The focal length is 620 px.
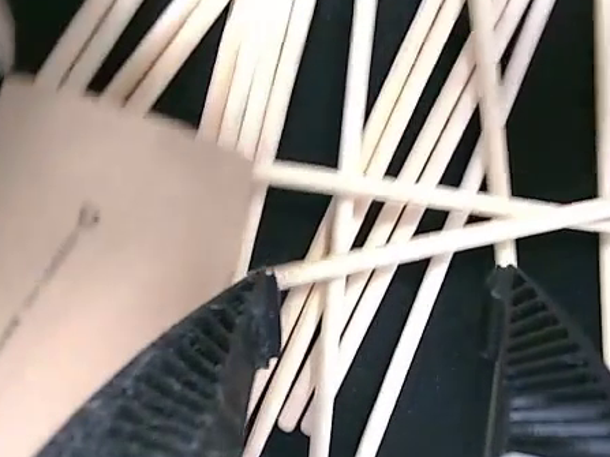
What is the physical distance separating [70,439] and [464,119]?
13.6cm

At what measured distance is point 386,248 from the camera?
0.178 metres

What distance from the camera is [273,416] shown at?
180 mm

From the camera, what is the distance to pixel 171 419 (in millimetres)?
95

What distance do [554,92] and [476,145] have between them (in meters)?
0.031

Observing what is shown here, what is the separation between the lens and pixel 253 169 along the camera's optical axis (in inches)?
6.69

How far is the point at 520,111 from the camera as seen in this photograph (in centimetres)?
18.7

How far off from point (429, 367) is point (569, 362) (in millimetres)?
92

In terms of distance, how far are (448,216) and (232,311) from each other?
0.287 feet

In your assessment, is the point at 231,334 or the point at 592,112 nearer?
the point at 231,334

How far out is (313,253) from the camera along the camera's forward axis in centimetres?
18.0

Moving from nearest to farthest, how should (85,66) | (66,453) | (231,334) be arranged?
(66,453), (231,334), (85,66)

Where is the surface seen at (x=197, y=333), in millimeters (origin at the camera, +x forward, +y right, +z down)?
(113, -19, 19)

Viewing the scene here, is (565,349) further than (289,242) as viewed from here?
No

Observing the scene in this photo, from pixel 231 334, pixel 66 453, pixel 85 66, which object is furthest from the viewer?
pixel 85 66

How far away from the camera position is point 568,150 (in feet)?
0.622

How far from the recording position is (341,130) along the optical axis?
0.589 feet

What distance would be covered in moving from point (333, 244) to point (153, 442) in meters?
0.097

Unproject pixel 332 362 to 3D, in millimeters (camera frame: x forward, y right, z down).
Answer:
(180, 8, 39)

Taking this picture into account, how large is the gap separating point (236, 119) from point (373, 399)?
9.2cm

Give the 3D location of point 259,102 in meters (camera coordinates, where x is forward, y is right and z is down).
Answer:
(0.175, -0.013, -0.036)

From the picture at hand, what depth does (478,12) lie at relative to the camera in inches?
6.98

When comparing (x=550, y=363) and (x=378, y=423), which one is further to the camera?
(x=378, y=423)
